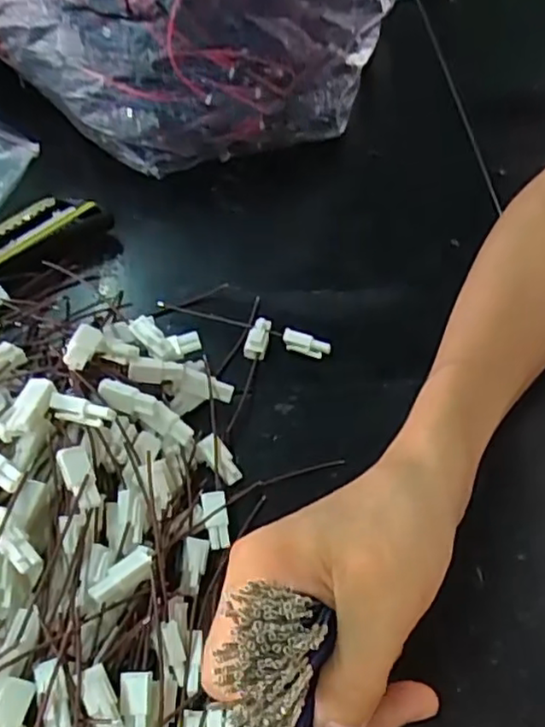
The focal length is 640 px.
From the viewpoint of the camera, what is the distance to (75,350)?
29.0cm

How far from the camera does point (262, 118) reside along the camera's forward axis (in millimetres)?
447

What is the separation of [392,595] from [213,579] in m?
0.101

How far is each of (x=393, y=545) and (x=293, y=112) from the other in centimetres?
33.0

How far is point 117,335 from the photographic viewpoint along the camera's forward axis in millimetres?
331

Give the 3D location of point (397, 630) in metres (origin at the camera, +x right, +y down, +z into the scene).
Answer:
(0.040, 0.085, 0.188)

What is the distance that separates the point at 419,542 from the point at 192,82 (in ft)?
1.076

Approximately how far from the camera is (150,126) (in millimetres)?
433

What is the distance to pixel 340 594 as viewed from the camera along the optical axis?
0.635 feet

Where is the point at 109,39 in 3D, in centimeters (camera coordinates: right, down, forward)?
(-9.0, -17.6, 41.8)

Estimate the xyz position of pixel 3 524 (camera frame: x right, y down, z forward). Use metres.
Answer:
(-0.097, 0.062, 0.235)

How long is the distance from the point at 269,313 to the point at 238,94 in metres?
0.153

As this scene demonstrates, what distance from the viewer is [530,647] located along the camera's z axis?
0.808 ft

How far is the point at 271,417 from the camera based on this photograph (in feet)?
1.076

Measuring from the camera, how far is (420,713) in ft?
0.658

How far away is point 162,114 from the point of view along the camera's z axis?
1.412ft
